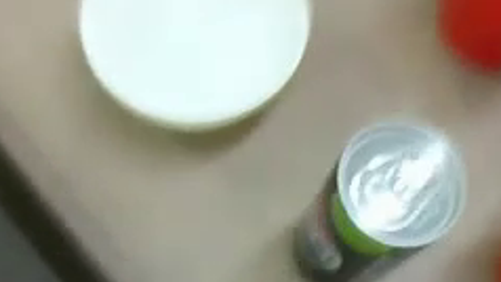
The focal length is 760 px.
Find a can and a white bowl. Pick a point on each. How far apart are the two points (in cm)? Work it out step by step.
Can: at (394, 192), depth ≈ 26.6 cm
White bowl: at (192, 9), depth ≈ 35.5 cm
Gap in the image plane ≈ 12.9 cm
Depth gap = 35.5 − 26.6 = 8.9 cm
Straight-line distance = √(gap in the image plane² + depth gap²) = √(12.9² + 8.9²) = 15.7 cm
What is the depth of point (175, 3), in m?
0.35
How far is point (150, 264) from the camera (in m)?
0.36
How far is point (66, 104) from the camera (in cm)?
36.9
